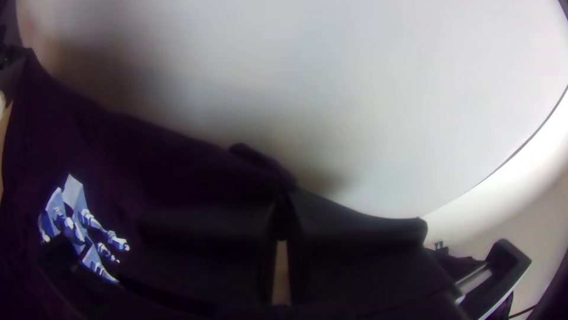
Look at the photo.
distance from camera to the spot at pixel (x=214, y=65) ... 0.287 m
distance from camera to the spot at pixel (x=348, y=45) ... 0.232 m
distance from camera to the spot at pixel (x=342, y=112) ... 0.315 m
